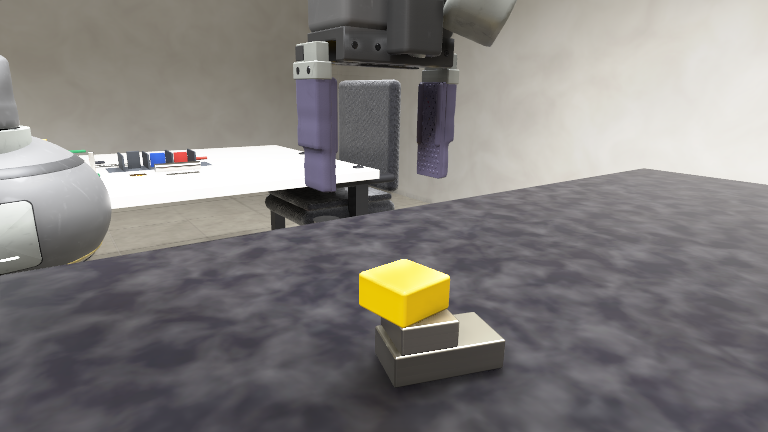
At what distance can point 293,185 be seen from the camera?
1.828 m

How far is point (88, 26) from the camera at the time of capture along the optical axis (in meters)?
4.287

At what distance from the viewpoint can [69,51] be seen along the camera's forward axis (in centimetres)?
424.4

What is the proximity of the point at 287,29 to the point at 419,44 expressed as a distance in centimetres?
566.2

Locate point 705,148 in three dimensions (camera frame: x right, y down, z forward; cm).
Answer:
(187.8, -39.4, 266.5)

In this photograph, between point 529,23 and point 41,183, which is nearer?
point 41,183

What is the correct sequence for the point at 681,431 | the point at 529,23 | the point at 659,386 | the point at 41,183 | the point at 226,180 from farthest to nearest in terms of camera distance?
the point at 529,23 > the point at 226,180 > the point at 41,183 > the point at 659,386 > the point at 681,431

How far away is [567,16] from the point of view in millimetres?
3228

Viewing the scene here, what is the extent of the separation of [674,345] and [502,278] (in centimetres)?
18.1

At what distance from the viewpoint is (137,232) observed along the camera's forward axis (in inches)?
140.60

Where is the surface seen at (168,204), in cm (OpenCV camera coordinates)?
(-210.6, -11.2, 445.9)

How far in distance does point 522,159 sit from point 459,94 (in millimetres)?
903

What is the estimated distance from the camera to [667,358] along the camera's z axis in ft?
1.220

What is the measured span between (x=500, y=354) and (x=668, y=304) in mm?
237

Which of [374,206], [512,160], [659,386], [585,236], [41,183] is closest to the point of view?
[659,386]

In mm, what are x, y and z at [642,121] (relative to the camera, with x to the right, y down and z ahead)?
(1657, -606, 2924)

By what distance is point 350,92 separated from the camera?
8.031 feet

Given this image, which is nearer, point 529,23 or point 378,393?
point 378,393

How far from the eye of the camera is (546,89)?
3.441 meters

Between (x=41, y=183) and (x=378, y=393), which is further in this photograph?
(x=41, y=183)

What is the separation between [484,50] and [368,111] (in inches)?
77.95

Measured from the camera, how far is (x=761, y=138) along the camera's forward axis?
2.451 meters

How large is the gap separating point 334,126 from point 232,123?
5.357 meters
